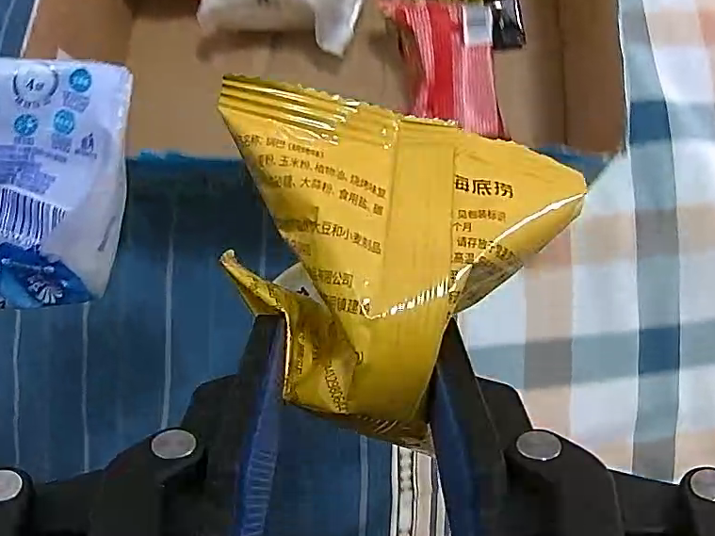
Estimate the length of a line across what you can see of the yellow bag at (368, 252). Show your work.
Real size: about 6.3 cm
Opposite edges: (319, 413), (410, 116)
Apparent size = sqrt((410 - 319)^2 + (413 - 116)^2) = 311 px
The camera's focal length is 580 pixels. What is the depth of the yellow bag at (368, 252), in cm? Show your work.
Distance = focal length * real size / apparent size = 580 * 6.3 / 311 = 11.7 cm
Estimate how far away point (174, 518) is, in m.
0.067
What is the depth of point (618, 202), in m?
0.343
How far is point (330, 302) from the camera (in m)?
0.106
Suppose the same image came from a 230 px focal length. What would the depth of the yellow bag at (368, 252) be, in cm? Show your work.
Distance = focal length * real size / apparent size = 230 * 6.3 / 311 = 4.7 cm
